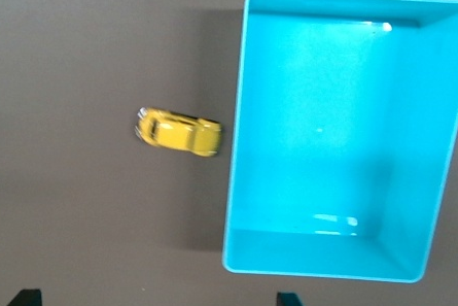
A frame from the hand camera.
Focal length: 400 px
<question>Planning a pinch grasp: is the yellow beetle car narrower than the 0.1m finger gap?</question>
<answer>Yes.</answer>
<question>Actual length of the yellow beetle car, please. Answer in a sentence.</question>
<answer>The estimate for the length of the yellow beetle car is 0.111m.</answer>
<question>I want to know how far the rectangular turquoise plastic bin is from the camera. Answer in a sentence.</question>
<answer>The rectangular turquoise plastic bin is at a depth of 0.512m.</answer>
<question>What's the camera's distance to the yellow beetle car? Answer in a sentence.</question>
<answer>The yellow beetle car sits 0.511m from the camera.</answer>
